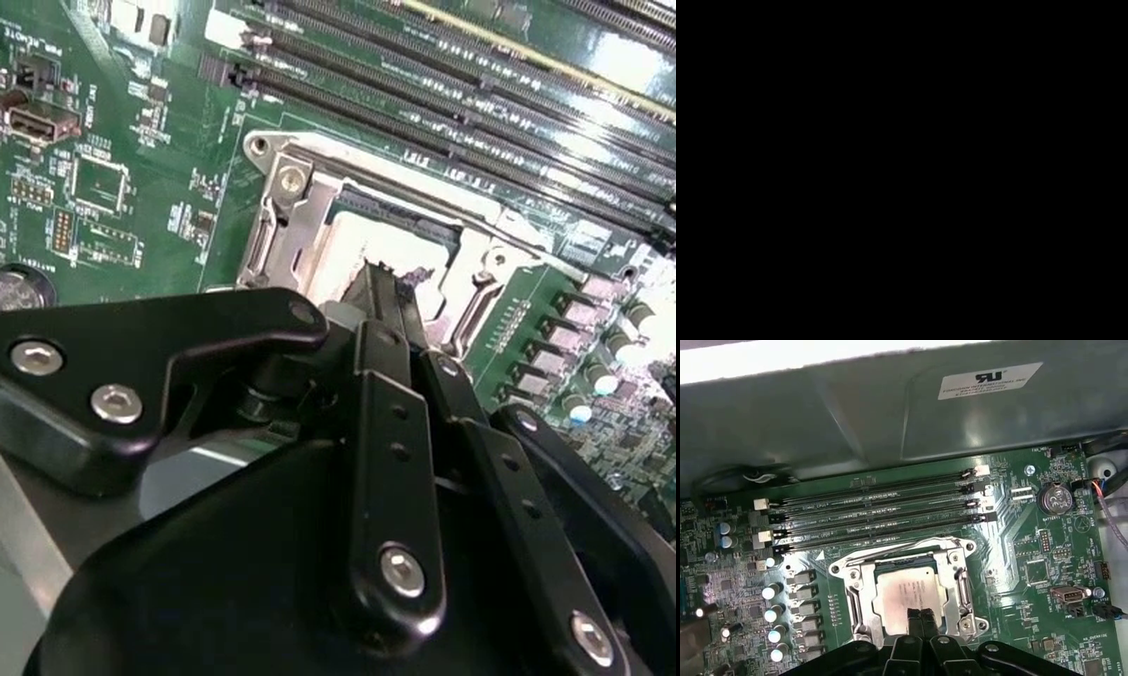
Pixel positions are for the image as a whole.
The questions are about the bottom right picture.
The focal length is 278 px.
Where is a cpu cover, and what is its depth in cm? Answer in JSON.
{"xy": [904, 561], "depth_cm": 18.7}
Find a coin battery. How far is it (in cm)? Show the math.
Pixel: (1057, 497)
Opposite edges: (1037, 498), (1072, 498)
Size in pixels = 1072 - 1037 = 35 px
Physical size ~ 2.4 cm
Depth = focal length * physical size / size in pixels = 278 * 2.4 / 35 = 19.1 cm
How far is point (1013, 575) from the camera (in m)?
0.20
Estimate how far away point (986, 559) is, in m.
0.20
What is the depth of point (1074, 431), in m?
0.18
